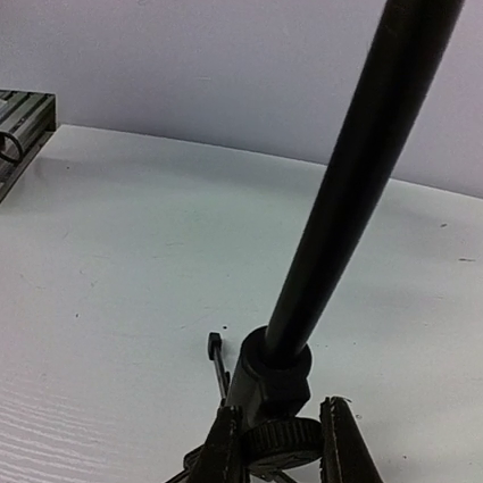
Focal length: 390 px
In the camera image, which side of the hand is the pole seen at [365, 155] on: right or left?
right

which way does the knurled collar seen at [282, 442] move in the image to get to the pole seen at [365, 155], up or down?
up

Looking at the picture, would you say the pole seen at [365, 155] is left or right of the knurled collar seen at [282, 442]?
right

